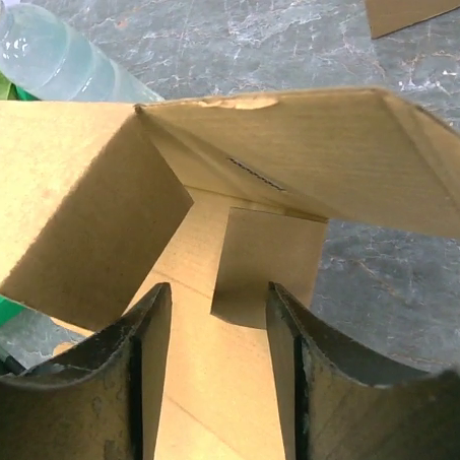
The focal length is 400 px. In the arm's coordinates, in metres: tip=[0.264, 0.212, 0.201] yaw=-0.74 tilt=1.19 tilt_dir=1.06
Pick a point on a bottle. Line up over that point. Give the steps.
Bottle: at (40, 53)
Where the gripper would land: (225, 294)
Gap right in the image ≈ -0.163 m
Gap up in the image ≈ 0.190 m
Image right, in the arm's axes = (cos(yaw), sin(yaw)) = (cos(-0.74), sin(-0.74)) = (0.738, -0.674)
Image up, in the arm's axes = (-sin(yaw), cos(yaw)) = (0.674, 0.738)
Move = gap right · image right + gap up · image up = -0.163 · (0.738, -0.674) + 0.190 · (0.674, 0.738) = (0.008, 0.250) m
New position = tip + move = (0.264, 0.212) + (0.008, 0.250) = (0.272, 0.462) m
Length of the move = √(0.008² + 0.250²) = 0.250 m
Lined up before moving (within 0.02 m)? 0.250 ≥ 0.02, so no
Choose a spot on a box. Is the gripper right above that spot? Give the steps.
Box: at (65, 208)
Where the gripper would land: (225, 294)
Gap right in the image ≈ 0.005 m (measured in the arm's xy plane; from this camera angle, the point appears left of the landing spot)
Gap up in the image ≈ 0.011 m
Image right, in the arm's axes = (cos(yaw), sin(yaw)) = (cos(-0.74), sin(-0.74)) = (0.738, -0.674)
Image up, in the arm's axes = (-sin(yaw), cos(yaw)) = (0.674, 0.738)
Move = gap right · image right + gap up · image up = 0.005 · (0.738, -0.674) + 0.011 · (0.674, 0.738) = (0.011, 0.005) m
New position = tip + move = (0.264, 0.212) + (0.011, 0.005) = (0.275, 0.217) m
Length of the move = √(0.011² + 0.005²) = 0.012 m
Lined up (within 0.02 m)? 0.012 < 0.02, so yes
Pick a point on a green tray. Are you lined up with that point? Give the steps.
Green tray: at (2, 309)
Where the gripper would land: (225, 294)
Gap right in the image ≈ -0.374 m
Gap up in the image ≈ 0.021 m (measured in the arm's xy plane; from this camera angle, the point appears below the landing spot)
Image right, in the arm's axes = (cos(yaw), sin(yaw)) = (cos(-0.74), sin(-0.74)) = (0.738, -0.674)
Image up, in the arm's axes = (-sin(yaw), cos(yaw)) = (0.674, 0.738)
Move = gap right · image right + gap up · image up = -0.374 · (0.738, -0.674) + 0.021 · (0.674, 0.738) = (-0.262, 0.268) m
New position = tip + move = (0.264, 0.212) + (-0.262, 0.268) = (0.002, 0.480) m
Length of the move = √((-0.262)² + 0.268²) = 0.375 m
Lined up (within 0.02 m)? 0.375 ≥ 0.02, so no
